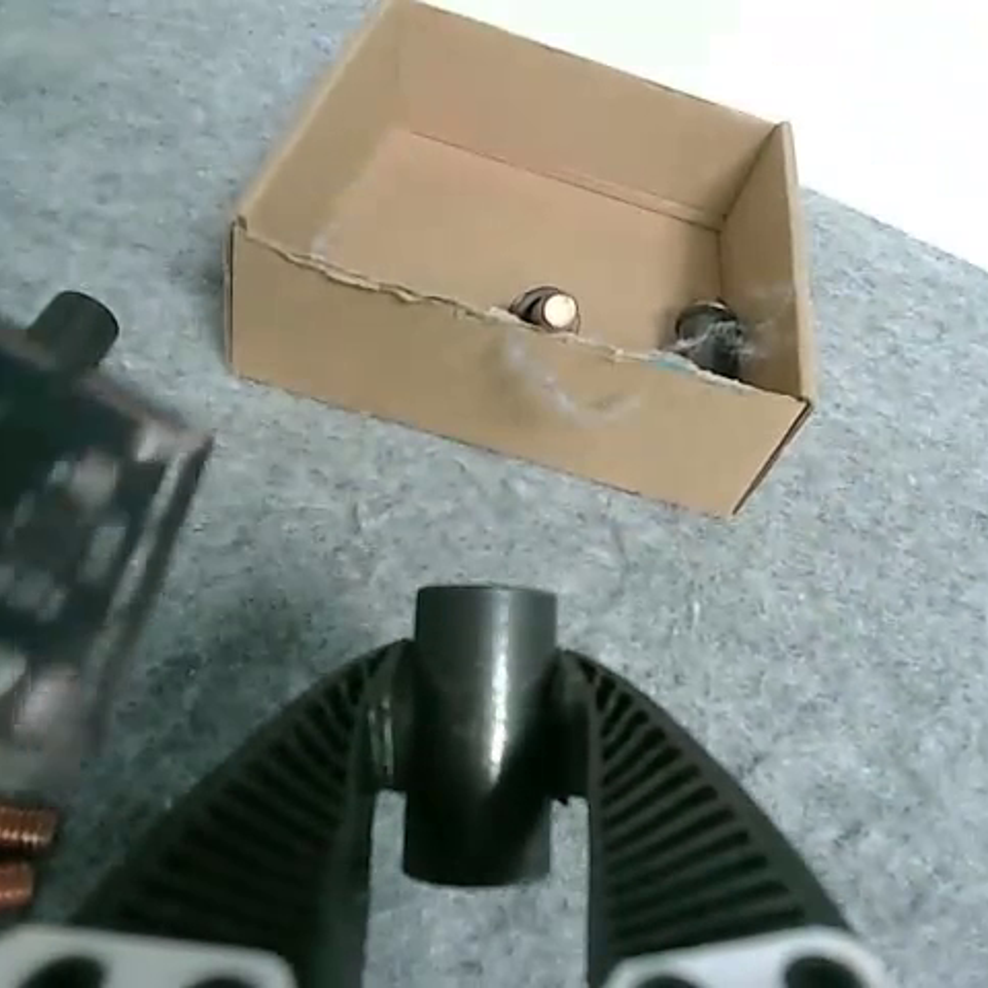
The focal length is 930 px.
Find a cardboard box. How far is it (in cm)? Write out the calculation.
Location: (511, 402)
Opposite edges: (261, 167), (810, 337)
Span in pixels = √((810 - 261)² + (337 - 167)²) = 575 px
True span ≈ 14.9 cm
Distance = focal length × true span / span in pixels = 930 × 14.9 / 575 = 24.1 cm
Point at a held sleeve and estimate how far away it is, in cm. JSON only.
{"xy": [484, 647], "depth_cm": 12.1}
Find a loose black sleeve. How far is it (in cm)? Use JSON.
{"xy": [71, 322], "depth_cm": 23.4}
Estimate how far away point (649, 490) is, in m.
0.266
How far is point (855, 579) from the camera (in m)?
0.269
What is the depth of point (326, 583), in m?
0.221
